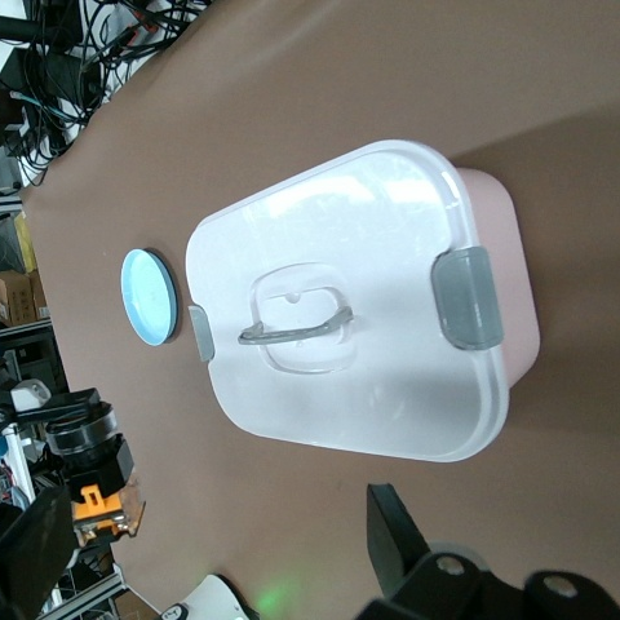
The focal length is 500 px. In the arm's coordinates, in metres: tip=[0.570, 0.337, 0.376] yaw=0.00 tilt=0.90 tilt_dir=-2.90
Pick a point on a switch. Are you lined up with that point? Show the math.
Switch: pixel (102, 500)
Spot straight below the gripper: (602, 292)
Error right in the picture ≈ -0.097 m
Error up in the picture ≈ -0.058 m
Picture right, in the arm's axes = (cos(yaw), sin(yaw)) = (cos(0.00), sin(0.00)) = (1.000, 0.000)
Picture up, in the arm's axes = (-sin(yaw), cos(yaw)) = (0.000, 1.000)
Move = error right · picture right + error up · picture up = -0.097 · (1.000, 0.000) + (-0.058) · (0.000, 1.000) = (-0.097, -0.058) m
New position = tip + move = (0.570, 0.337) + (-0.097, -0.058) = (0.473, 0.279) m
Distance to move = √((-0.097)² + (-0.058)²) = 0.113 m
Lined up (within 0.02 m)? 0.113 ≥ 0.02, so no
